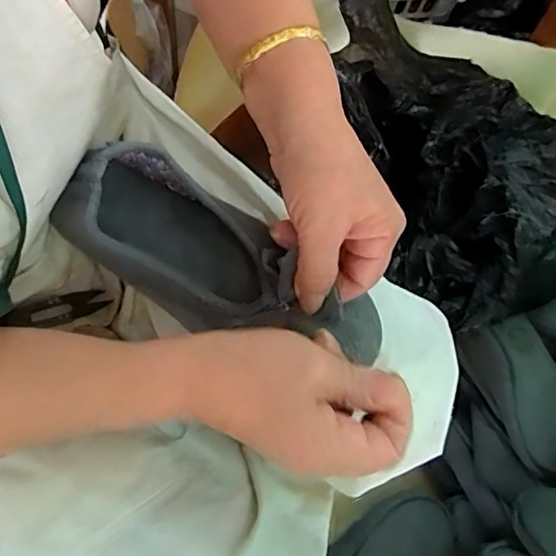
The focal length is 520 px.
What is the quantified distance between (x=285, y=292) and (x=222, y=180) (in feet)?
0.394

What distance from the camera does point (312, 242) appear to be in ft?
0.970

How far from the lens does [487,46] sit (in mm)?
783

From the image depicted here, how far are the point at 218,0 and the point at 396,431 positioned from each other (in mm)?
265

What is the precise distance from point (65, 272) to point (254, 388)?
0.187 metres

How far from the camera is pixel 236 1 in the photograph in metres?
0.303

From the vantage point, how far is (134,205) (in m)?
0.345

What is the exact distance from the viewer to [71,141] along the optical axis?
28.7 centimetres

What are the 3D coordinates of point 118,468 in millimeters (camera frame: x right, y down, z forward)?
(-97, 115, 311)

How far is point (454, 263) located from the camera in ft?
2.189

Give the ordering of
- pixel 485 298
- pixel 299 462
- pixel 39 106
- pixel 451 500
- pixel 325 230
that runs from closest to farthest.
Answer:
pixel 39 106 < pixel 299 462 < pixel 325 230 < pixel 485 298 < pixel 451 500

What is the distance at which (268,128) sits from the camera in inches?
12.54

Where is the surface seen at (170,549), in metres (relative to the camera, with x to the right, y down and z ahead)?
(-0.062, 0.155, 0.299)

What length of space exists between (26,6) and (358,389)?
23.7 cm

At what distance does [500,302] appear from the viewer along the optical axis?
0.626 metres

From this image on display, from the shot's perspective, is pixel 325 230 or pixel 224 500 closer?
pixel 325 230

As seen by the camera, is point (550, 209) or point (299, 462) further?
point (550, 209)

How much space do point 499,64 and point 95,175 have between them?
0.692 metres

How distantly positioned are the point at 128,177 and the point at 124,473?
19.0cm

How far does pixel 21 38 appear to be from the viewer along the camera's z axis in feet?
0.683

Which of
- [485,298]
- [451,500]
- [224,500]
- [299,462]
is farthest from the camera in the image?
[451,500]

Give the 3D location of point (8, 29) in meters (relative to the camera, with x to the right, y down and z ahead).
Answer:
(-0.109, -0.101, 0.200)

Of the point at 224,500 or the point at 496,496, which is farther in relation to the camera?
the point at 496,496
